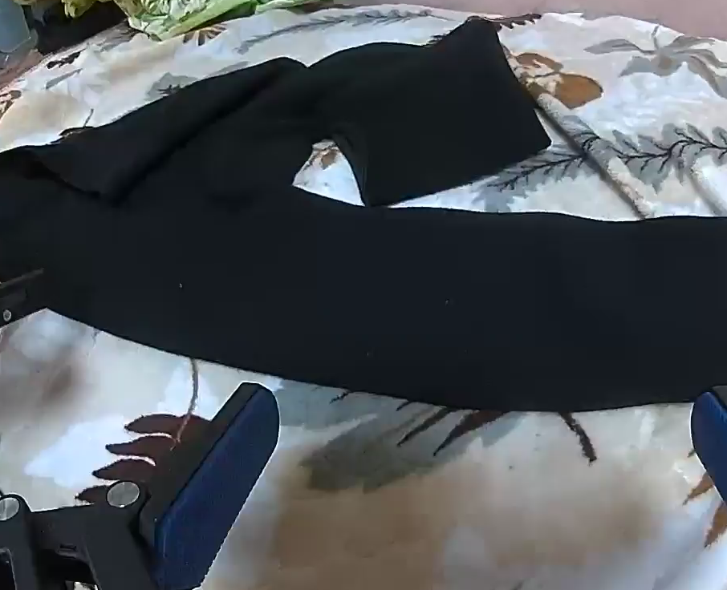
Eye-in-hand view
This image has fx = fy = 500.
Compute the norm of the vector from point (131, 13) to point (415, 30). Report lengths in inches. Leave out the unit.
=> 19
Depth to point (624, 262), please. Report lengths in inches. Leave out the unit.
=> 8
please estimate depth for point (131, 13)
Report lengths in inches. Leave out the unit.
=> 25
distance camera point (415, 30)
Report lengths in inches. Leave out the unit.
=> 19
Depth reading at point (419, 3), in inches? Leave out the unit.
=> 22
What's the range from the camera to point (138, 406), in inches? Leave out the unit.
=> 9
